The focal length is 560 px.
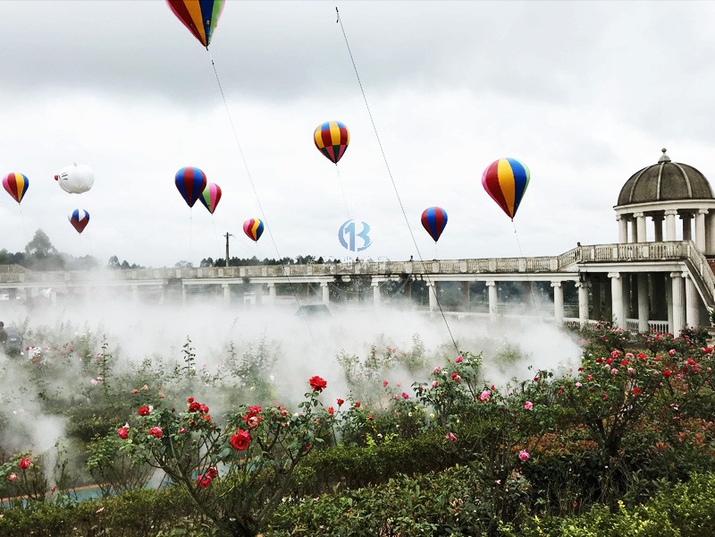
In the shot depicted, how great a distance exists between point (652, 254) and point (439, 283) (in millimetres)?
15385

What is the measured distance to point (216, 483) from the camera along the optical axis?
6348mm

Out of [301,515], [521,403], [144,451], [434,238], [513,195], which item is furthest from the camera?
[434,238]

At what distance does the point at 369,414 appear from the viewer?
32.5 feet

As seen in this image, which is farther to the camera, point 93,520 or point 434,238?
point 434,238

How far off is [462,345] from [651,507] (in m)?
13.4

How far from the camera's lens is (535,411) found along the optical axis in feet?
27.7

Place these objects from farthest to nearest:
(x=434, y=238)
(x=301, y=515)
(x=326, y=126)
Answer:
(x=434, y=238) > (x=326, y=126) > (x=301, y=515)

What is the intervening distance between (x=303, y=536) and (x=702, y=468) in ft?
18.0

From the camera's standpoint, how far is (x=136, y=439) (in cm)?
557

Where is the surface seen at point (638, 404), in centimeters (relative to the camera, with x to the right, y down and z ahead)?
(424, 204, 845)

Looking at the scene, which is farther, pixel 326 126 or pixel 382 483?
pixel 326 126

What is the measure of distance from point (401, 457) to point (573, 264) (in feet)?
68.6

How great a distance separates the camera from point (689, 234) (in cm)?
2788

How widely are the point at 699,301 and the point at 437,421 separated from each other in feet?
58.1

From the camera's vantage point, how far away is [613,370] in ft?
29.5

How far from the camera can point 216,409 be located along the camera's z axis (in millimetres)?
12148

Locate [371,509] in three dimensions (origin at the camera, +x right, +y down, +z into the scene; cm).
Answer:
(16, 271, 629)

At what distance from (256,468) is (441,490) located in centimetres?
242

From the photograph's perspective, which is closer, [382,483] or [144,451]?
[144,451]

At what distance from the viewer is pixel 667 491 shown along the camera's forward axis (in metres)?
6.48

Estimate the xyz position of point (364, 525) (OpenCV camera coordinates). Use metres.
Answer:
(0.07, 2.71, 5.91)

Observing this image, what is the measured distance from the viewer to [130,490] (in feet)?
24.7
